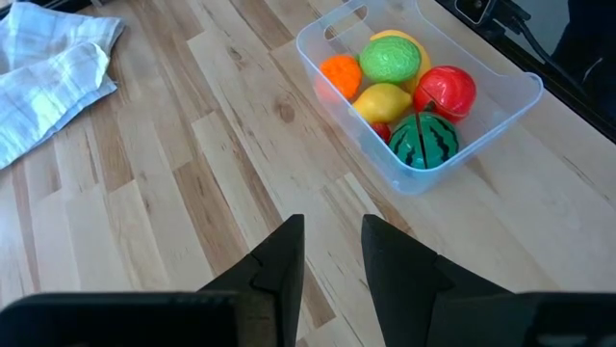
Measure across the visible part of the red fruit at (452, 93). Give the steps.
True size ≈ 5.4 cm
Opposite edges: (419, 83), (474, 101)
Apparent size = √((474 − 419)² + (101 − 83)²) = 58 px
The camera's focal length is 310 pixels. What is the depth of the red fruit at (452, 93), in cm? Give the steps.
Distance = focal length × true size / apparent size = 310 × 5.4 / 58 = 28.9 cm
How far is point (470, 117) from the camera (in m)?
0.33
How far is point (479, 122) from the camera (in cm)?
32.8
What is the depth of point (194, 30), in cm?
46.0
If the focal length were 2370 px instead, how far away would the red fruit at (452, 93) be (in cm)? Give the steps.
Distance = focal length × true size / apparent size = 2370 × 5.4 / 58 = 220.7 cm
